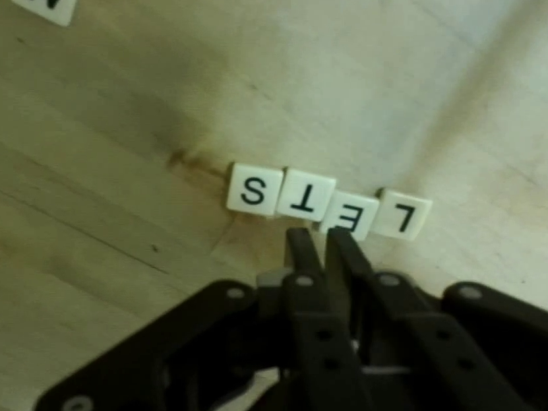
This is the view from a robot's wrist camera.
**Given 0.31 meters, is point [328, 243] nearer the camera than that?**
Yes.

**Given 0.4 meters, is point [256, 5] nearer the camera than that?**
Yes.

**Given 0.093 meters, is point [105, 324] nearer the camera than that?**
No.

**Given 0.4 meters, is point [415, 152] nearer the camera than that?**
Yes.

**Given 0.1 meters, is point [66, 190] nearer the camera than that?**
No.

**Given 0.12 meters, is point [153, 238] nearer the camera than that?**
No.

